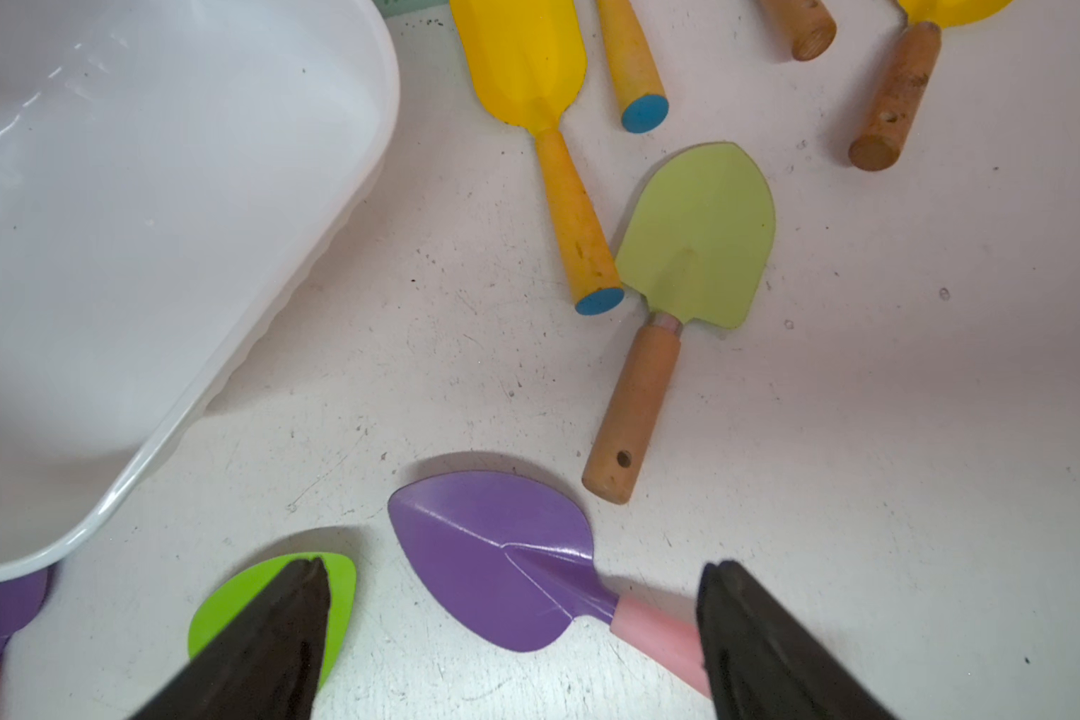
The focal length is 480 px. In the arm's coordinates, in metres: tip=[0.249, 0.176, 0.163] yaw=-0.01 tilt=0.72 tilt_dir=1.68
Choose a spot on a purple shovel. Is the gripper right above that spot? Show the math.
Purple shovel: pixel (491, 549)
Where the gripper would land: (556, 506)
Offset right in the image ≈ -0.032 m
Offset up in the image ≈ -0.018 m
Image right, in the arm's axes = (cos(yaw), sin(yaw)) = (cos(-0.01), sin(-0.01)) = (1.000, -0.010)
Image up, in the arm's axes = (-sin(yaw), cos(yaw)) = (0.010, 1.000)
Move = offset right × image right + offset up × image up = -0.032 × (1.000, -0.010) + (-0.018) × (0.010, 1.000) = (-0.032, -0.018) m
Goal = tip + move = (0.249, 0.176) + (-0.032, -0.018) = (0.217, 0.158) m
Distance to move = √((-0.032)² + (-0.018)²) = 0.037 m
Lined up (within 0.02 m)? 0.037 ≥ 0.02, so no
